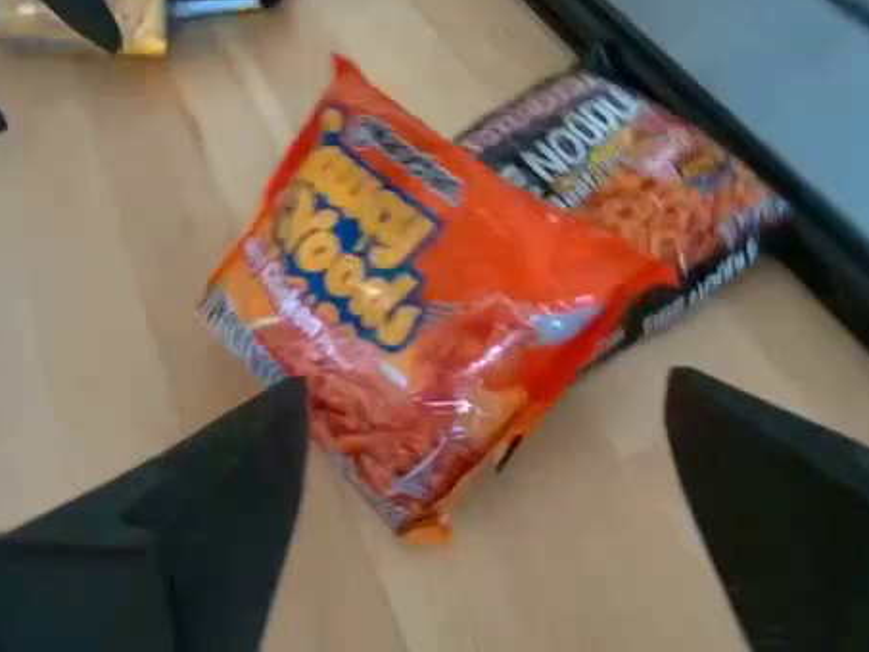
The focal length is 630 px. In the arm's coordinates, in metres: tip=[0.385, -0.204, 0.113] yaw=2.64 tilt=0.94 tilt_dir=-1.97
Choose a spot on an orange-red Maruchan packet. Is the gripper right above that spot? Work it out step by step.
Orange-red Maruchan packet: at (422, 317)
Going straight down, the gripper lands at: (500, 555)
Offset right in the picture ≈ -0.019 m
Offset up in the picture ≈ 0.055 m
Picture right, in the arm's axes = (cos(yaw), sin(yaw)) = (cos(2.64), sin(2.64)) = (-0.877, 0.481)
Picture up, in the arm's axes = (-sin(yaw), cos(yaw)) = (-0.481, -0.877)
Move = offset right × picture right + offset up × picture up = -0.019 × (-0.877, 0.481) + 0.055 × (-0.481, -0.877) = (-0.010, -0.057) m
Target = tip + move = (0.385, -0.204) + (-0.010, -0.057) = (0.375, -0.261) m
Length of the move = √((-0.010)² + (-0.057)²) = 0.058 m
Lined up (within 0.02 m)? 0.058 ≥ 0.02, so no
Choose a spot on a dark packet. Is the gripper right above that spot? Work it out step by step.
Dark packet: at (634, 154)
Going straight down, the gripper lands at: (500, 555)
Offset right in the picture ≈ 0.057 m
Offset up in the picture ≈ 0.129 m
Picture right, in the arm's axes = (cos(yaw), sin(yaw)) = (cos(2.64), sin(2.64)) = (-0.877, 0.481)
Picture up, in the arm's axes = (-sin(yaw), cos(yaw)) = (-0.481, -0.877)
Move = offset right × picture right + offset up × picture up = 0.057 × (-0.877, 0.481) + 0.129 × (-0.481, -0.877) = (-0.112, -0.086) m
Target = tip + move = (0.385, -0.204) + (-0.112, -0.086) = (0.273, -0.290) m
Length of the move = √((-0.112)² + (-0.086)²) = 0.141 m
Lined up (within 0.02 m)? 0.141 ≥ 0.02, so no
